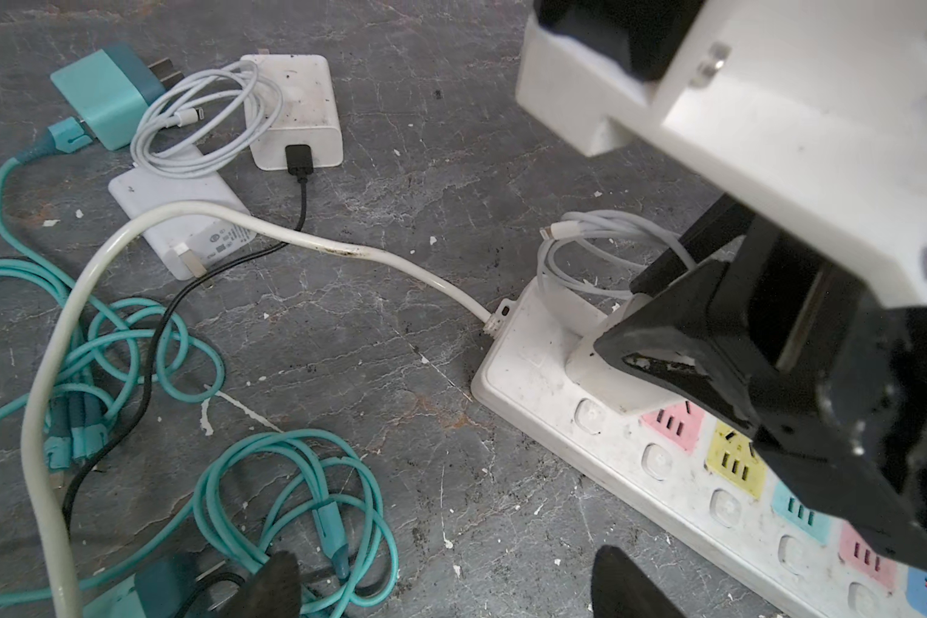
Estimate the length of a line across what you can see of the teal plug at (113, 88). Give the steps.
Physical size ≈ 4.8 cm
Endpoints: (79, 117), (144, 64)
Size in pixels = √((144 - 79)² + (117 - 64)²) = 84 px
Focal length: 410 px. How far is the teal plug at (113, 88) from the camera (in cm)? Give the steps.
Distance from the camera = focal length × physical size / size in pixels = 410 × 4.8 / 84 = 23.4 cm
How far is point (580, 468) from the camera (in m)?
0.230
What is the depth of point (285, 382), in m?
0.224
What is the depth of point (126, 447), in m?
0.200
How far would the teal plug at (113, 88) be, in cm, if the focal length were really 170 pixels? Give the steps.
Distance from the camera = focal length × physical size / size in pixels = 170 × 4.8 / 84 = 9.7 cm
